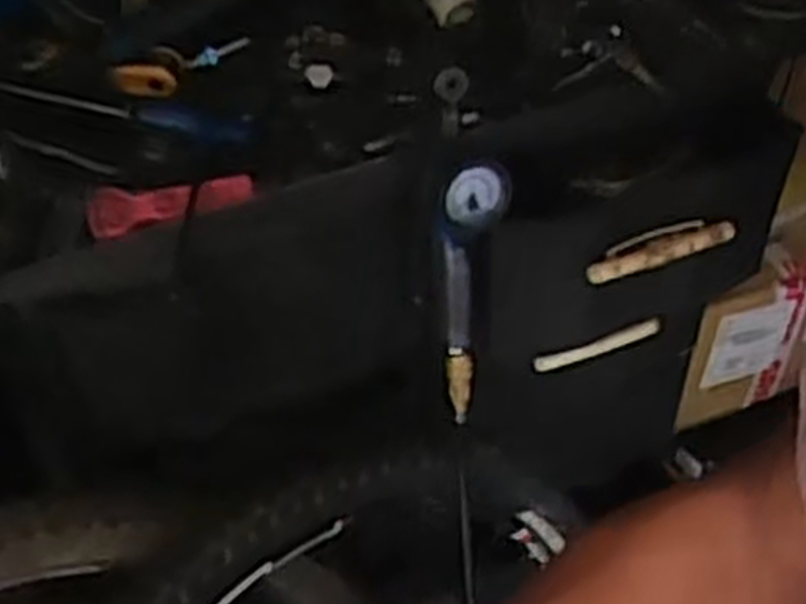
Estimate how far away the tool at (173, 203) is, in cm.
89.4
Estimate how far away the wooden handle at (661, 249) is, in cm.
103.1
